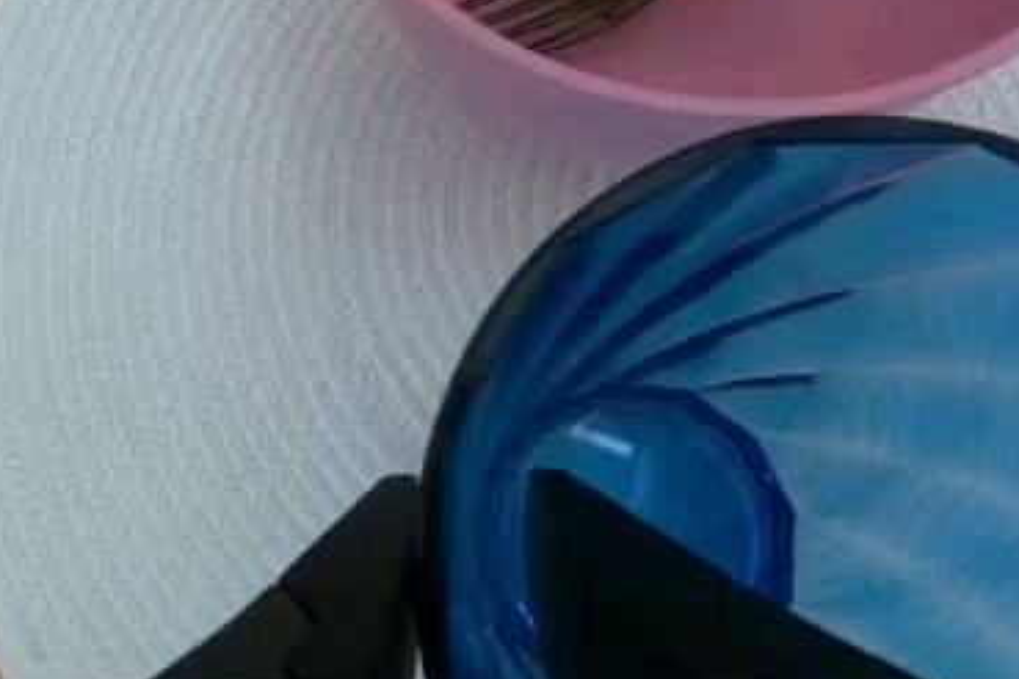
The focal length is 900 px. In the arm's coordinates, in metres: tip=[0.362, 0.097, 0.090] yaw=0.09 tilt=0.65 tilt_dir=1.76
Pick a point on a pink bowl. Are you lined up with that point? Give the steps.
Pink bowl: at (829, 15)
Spot straight below the gripper: (460, 554)
Offset right in the picture ≈ 0.087 m
Offset up in the picture ≈ 0.120 m
Picture right, in the arm's axes = (cos(yaw), sin(yaw)) = (cos(0.09), sin(0.09)) = (0.996, 0.090)
Picture up, in the arm's axes = (-sin(yaw), cos(yaw)) = (-0.090, 0.996)
Move = offset right × picture right + offset up × picture up = 0.087 × (0.996, 0.090) + 0.120 × (-0.090, 0.996) = (0.076, 0.127) m
Goal = tip + move = (0.362, 0.097) + (0.076, 0.127) = (0.438, 0.224) m
Distance to move = √(0.076² + 0.127²) = 0.148 m
Lined up (within 0.02 m)? 0.148 ≥ 0.02, so no
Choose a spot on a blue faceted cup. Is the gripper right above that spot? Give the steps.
Blue faceted cup: at (865, 346)
Spot straight below the gripper: (460, 554)
Offset right in the picture ≈ 0.057 m
Offset up in the picture ≈ 0.024 m
Picture right, in the arm's axes = (cos(yaw), sin(yaw)) = (cos(0.09), sin(0.09)) = (0.996, 0.090)
Picture up, in the arm's axes = (-sin(yaw), cos(yaw)) = (-0.090, 0.996)
Move = offset right × picture right + offset up × picture up = 0.057 × (0.996, 0.090) + 0.024 × (-0.090, 0.996) = (0.055, 0.029) m
Goal = tip + move = (0.362, 0.097) + (0.055, 0.029) = (0.417, 0.126) m
Distance to move = √(0.055² + 0.029²) = 0.062 m
Lined up (within 0.02 m)? 0.062 ≥ 0.02, so no
